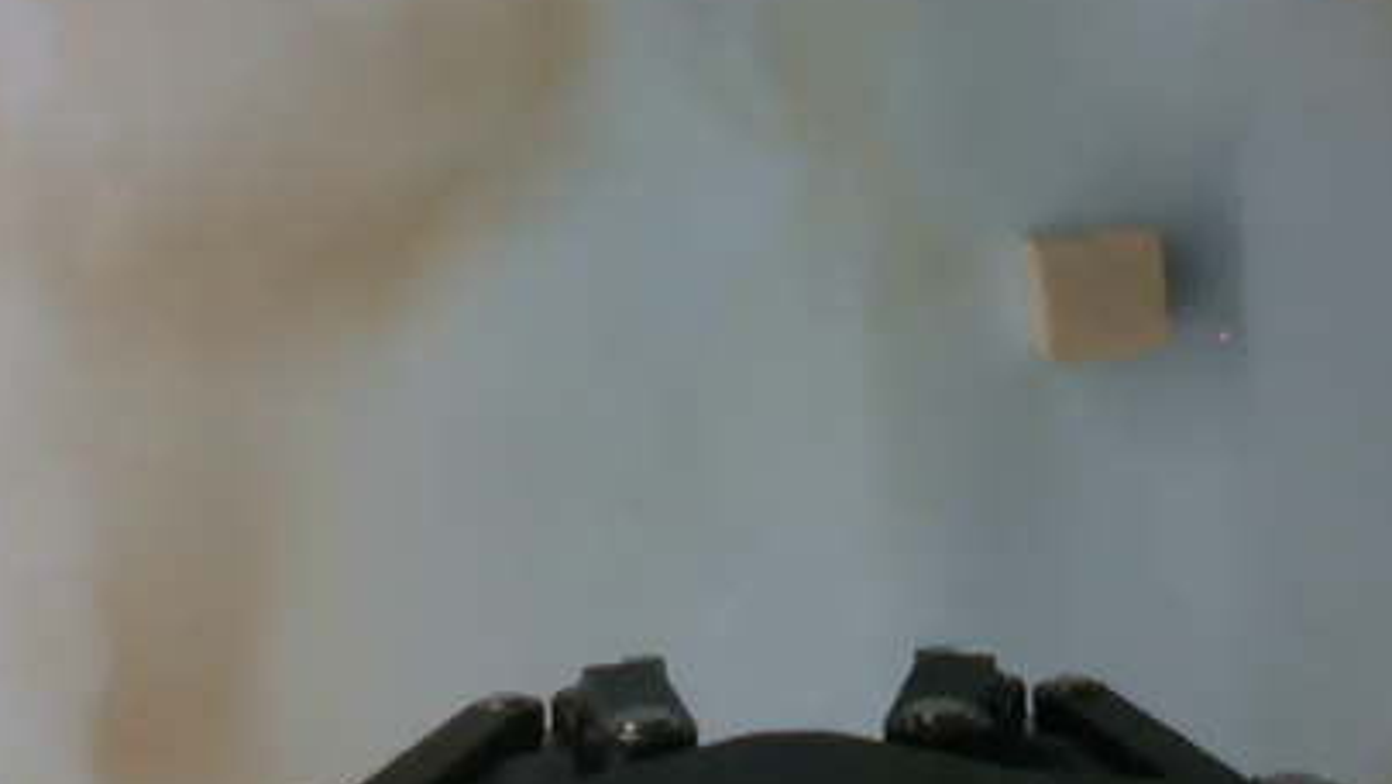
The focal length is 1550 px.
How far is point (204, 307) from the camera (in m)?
0.41
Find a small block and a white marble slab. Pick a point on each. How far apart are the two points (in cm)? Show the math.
Small block: pixel (1101, 266), depth ~ 38.5 cm
White marble slab: pixel (445, 80), depth ~ 40.8 cm
Offset across the image ~ 17.5 cm
Depth offset = 40.8 - 38.5 = 2.3 cm
Distance = sqrt(offset across the image**2 + depth offset**2) = sqrt(17.5**2 + 2.3**2) = 17.7 cm
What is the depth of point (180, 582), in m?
0.42
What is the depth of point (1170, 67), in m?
0.41
